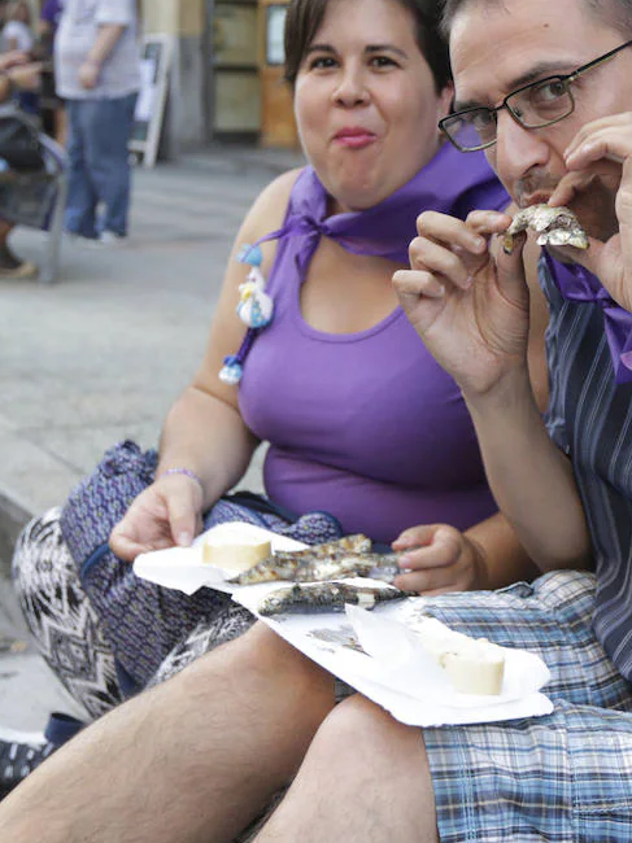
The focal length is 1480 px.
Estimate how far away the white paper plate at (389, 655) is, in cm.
160.5
